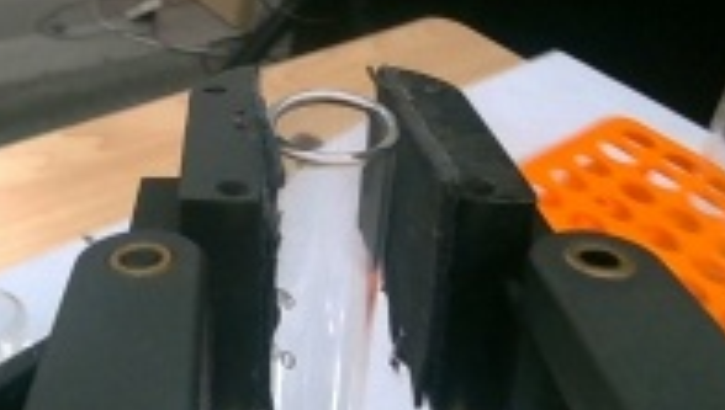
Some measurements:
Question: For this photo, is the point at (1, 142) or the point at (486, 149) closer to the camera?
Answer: The point at (486, 149)

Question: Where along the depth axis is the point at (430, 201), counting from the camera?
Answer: ~8.5 cm

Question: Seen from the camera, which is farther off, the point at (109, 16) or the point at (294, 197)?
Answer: The point at (109, 16)

